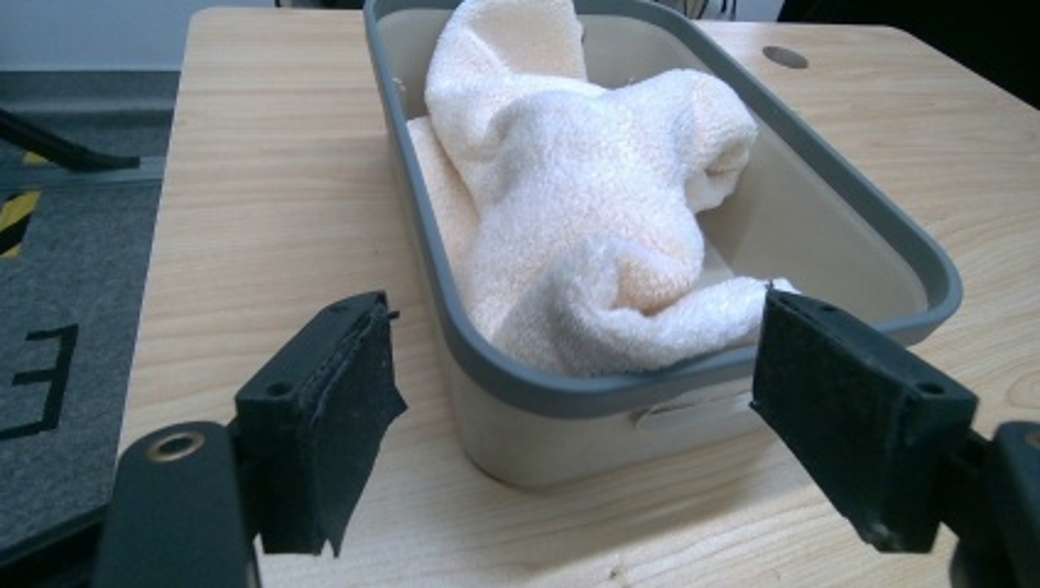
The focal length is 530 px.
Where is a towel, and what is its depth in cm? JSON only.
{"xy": [589, 209], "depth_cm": 18.0}
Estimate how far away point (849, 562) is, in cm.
21.0
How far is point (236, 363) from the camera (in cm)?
22.7
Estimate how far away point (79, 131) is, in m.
1.178
